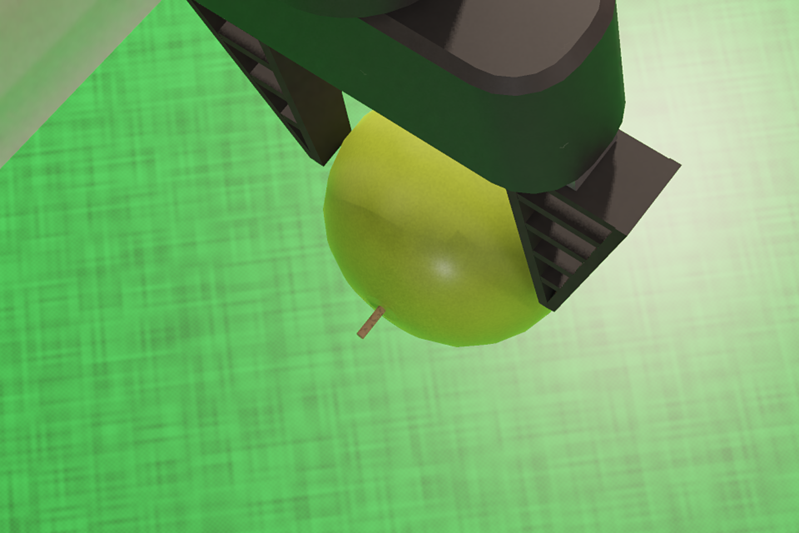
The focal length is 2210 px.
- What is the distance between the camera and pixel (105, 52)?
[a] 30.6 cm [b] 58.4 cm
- a
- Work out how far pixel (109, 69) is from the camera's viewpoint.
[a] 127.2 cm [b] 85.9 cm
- b
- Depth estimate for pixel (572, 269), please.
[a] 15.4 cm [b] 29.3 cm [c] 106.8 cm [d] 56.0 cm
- d
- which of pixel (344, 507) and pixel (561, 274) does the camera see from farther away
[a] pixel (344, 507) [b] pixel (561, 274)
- a
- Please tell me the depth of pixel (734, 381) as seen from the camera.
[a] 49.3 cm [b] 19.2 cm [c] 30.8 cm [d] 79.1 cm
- d
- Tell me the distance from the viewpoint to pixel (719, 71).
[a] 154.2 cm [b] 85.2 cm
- b
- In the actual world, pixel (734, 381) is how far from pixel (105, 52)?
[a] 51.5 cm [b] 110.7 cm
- a
